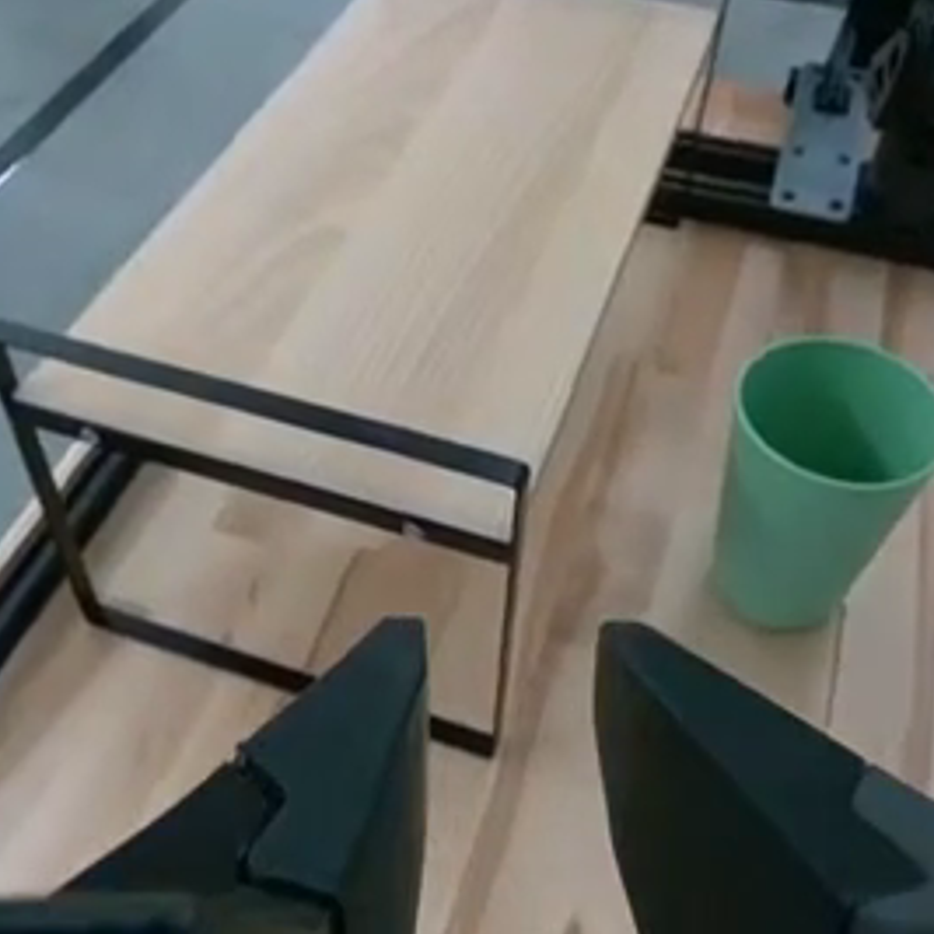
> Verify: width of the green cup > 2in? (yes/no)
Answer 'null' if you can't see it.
Yes
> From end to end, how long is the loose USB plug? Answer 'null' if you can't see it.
null
